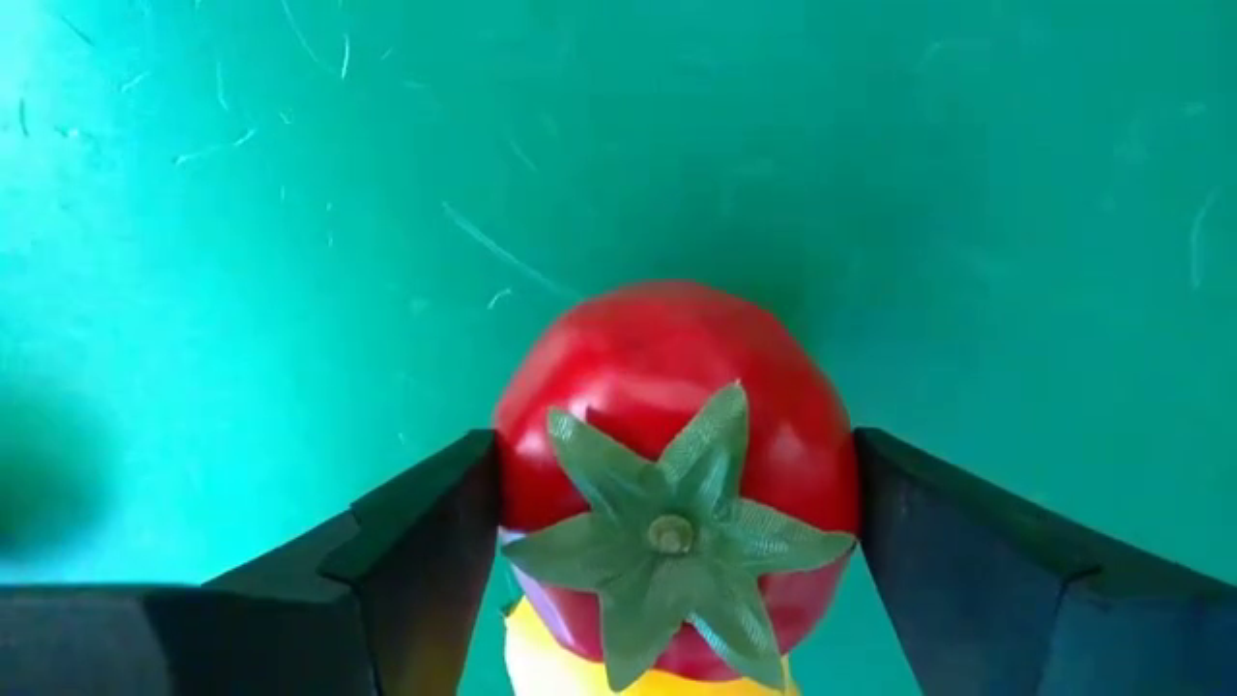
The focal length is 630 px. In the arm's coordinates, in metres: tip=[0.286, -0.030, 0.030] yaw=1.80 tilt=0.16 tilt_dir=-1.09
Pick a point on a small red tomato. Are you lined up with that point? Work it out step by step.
Small red tomato: at (675, 482)
Going straight down, the gripper lands at: (681, 463)
Gap right in the image ≈ 0.001 m
Gap up in the image ≈ 0.012 m, after correcting for the viewing angle (in raw pixels, the point is below the landing spot)
Image right, in the arm's axes = (cos(yaw), sin(yaw)) = (cos(1.80), sin(1.80)) = (-0.227, 0.974)
Image up, in the arm's axes = (-sin(yaw), cos(yaw)) = (-0.974, -0.227)
Move = gap right × image right + gap up × image up = 0.001 × (-0.227, 0.974) + 0.012 × (-0.974, -0.227) = (-0.012, -0.002) m
Goal = tip + move = (0.286, -0.030) + (-0.012, -0.002) = (0.274, -0.032) m
Length of the move = √((-0.012)² + (-0.002)²) = 0.012 m
Lined up (within 0.02 m)? 0.012 < 0.02, so yes
